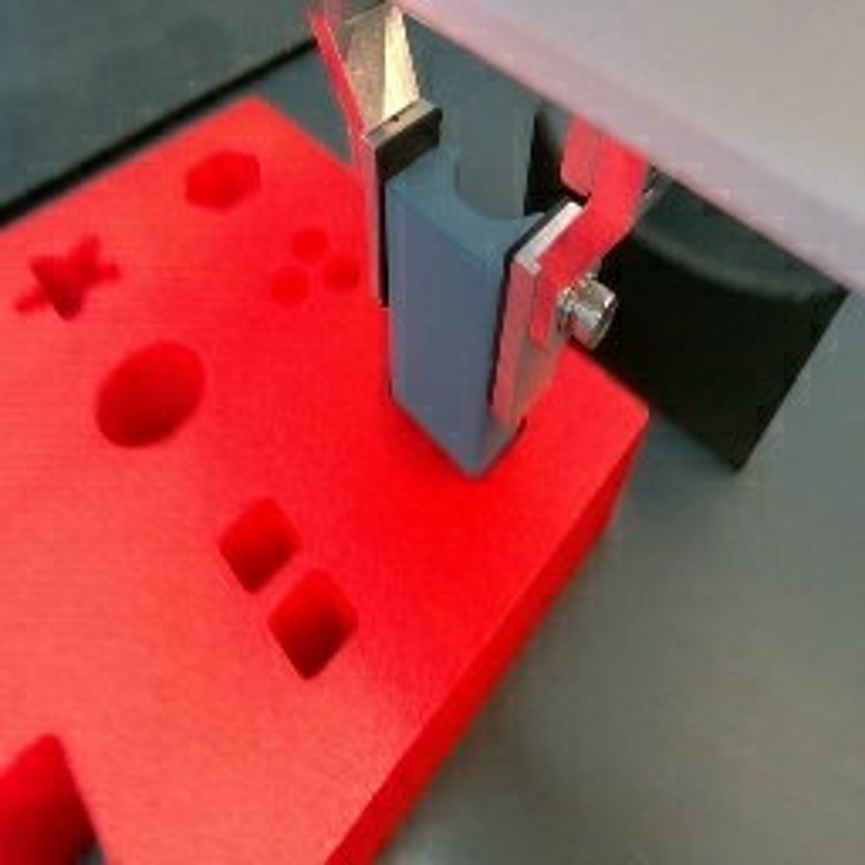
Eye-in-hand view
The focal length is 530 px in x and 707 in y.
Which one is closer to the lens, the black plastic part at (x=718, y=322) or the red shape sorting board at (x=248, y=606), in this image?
red shape sorting board
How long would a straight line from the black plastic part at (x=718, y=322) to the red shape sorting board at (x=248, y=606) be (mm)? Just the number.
174
